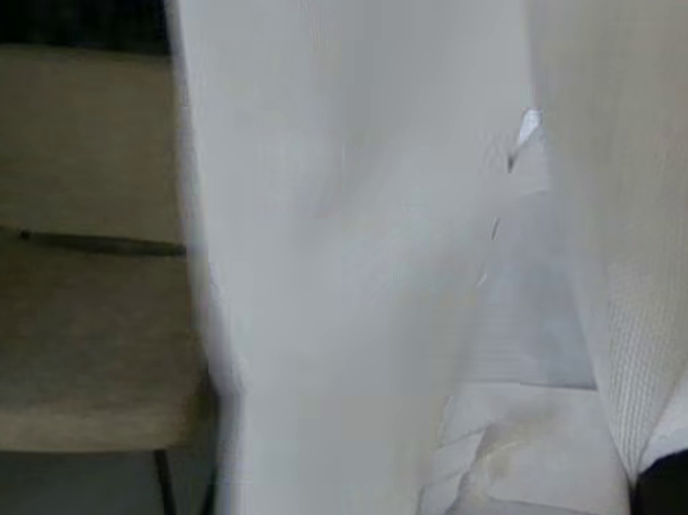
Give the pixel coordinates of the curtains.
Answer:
(602,32)

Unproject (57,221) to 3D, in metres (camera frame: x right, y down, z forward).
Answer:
(-0.578, -0.079, 2.001)

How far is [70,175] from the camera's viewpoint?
1.954 metres

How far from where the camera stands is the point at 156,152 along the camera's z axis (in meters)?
1.902

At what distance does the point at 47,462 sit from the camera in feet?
6.618

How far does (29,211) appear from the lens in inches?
78.81

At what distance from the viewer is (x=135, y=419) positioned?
1575mm

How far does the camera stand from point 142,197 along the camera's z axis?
1951 millimetres

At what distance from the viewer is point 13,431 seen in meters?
1.587

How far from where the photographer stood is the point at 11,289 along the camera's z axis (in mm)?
1894
